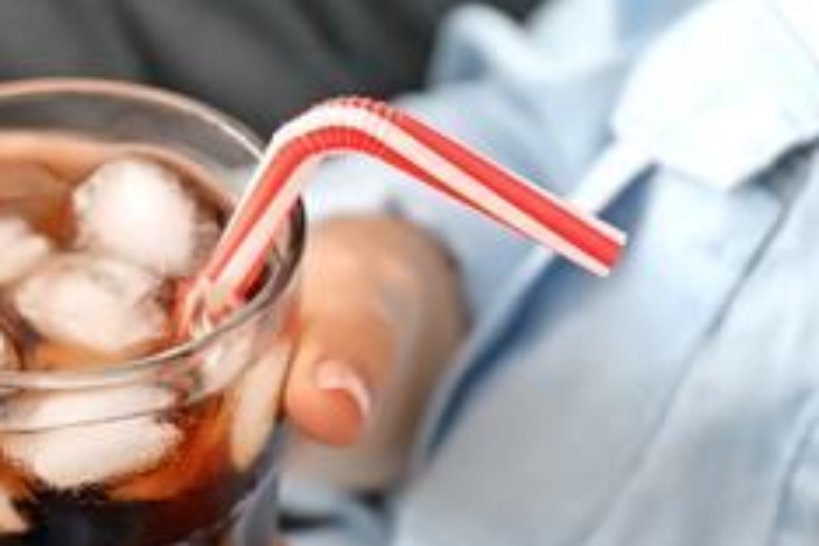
d(the ice cube at <89, 435>, point <775, 22>) (cm) ... 23.0
the shirt pocket at <642, 320> distance from lens (cm) ... 62.9
camera depth of the ice cube at <89, 435> (cm) ... 46.1
the striped straw at <400, 155> distance from lens (cm) ... 46.0
real distance the striped straw at <400, 155> to point <460, 372> (cm) ... 19.7
point <568, 439>/point <194, 64> closer to camera ... point <568, 439>
depth of point <460, 372> (cm) ... 65.2
point <775, 22> distance from lens (cm) ... 61.7
